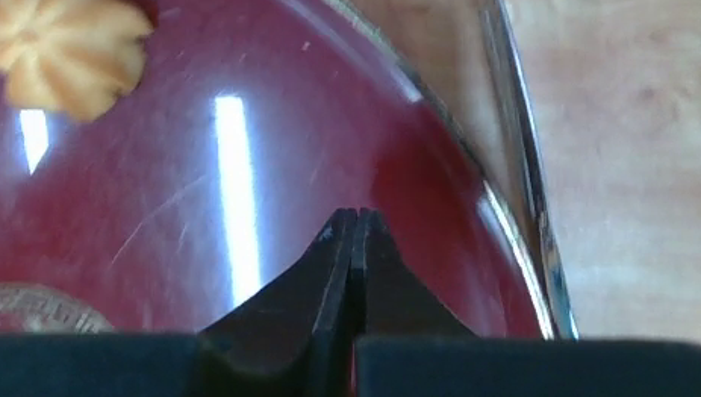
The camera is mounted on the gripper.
Q1. Report the point-to-point distance between the spot at pixel (573, 71) and the spot at pixel (450, 50). (Unit: inches) Leave out the unit.
A1. 1.2

Q2. As seen in the photo, which lies farther from the camera: the spot at pixel (308, 332) or the spot at pixel (194, 167)?
A2. spot at pixel (194, 167)

Q3. So how far away from us is the spot at pixel (394, 120) in this picture? (Unit: inches) Leave out the unit.
A3. 6.2

Q4. How far from the spot at pixel (194, 167) is the spot at pixel (105, 129)? (Unit: inches) Leave out the unit.
A4. 1.0

